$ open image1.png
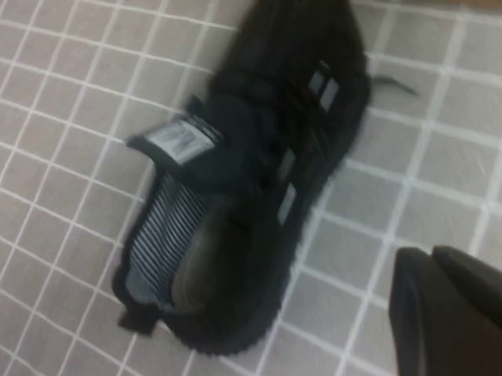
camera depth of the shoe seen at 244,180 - 275 mm
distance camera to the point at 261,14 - 313 mm
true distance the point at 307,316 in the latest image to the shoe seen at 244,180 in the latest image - 107 mm
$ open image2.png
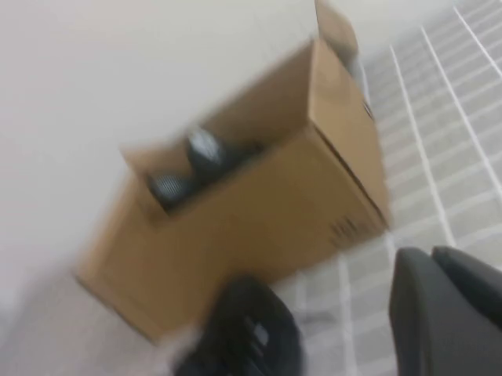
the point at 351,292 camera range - 408 mm
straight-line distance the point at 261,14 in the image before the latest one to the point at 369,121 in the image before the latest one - 104 mm
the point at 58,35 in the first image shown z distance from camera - 454 mm
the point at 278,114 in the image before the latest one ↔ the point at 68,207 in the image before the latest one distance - 213 mm
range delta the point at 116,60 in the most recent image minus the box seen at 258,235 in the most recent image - 329 mm
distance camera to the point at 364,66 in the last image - 728 mm
